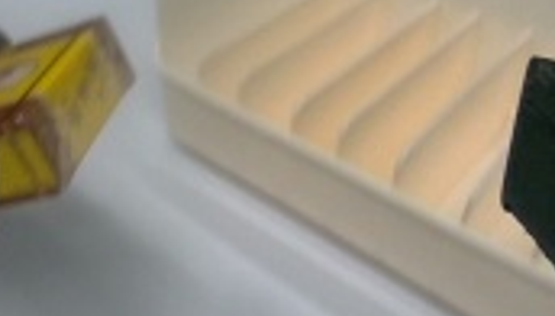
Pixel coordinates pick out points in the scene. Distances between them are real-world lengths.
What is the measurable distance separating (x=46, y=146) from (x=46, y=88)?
0.053 ft

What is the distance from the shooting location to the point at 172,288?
29.5cm

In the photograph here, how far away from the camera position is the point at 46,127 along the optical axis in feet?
0.534

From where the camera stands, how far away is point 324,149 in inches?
12.07

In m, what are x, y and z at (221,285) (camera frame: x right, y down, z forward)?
(-0.024, 0.052, 0.299)

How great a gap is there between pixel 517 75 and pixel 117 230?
19.9 centimetres

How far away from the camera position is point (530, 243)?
27.0cm

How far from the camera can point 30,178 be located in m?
0.165

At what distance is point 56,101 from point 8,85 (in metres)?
0.022

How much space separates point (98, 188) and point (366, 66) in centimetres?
13.9

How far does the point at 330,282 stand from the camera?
306 mm

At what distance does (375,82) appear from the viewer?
328mm

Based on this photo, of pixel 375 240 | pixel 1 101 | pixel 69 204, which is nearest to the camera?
pixel 1 101

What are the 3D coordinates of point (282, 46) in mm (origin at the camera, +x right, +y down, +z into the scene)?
(2, -55, 347)

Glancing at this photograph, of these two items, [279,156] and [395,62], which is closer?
[279,156]

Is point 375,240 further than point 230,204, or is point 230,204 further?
point 230,204

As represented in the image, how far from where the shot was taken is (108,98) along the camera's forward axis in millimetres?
197

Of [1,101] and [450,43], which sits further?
[450,43]

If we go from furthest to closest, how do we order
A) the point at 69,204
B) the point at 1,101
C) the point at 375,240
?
the point at 69,204 > the point at 375,240 > the point at 1,101

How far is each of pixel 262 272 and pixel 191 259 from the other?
1.21 inches

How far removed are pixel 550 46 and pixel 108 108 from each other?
0.773 ft

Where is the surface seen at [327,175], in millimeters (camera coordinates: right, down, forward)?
(19, 6, 291)

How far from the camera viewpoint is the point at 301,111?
11.61 inches
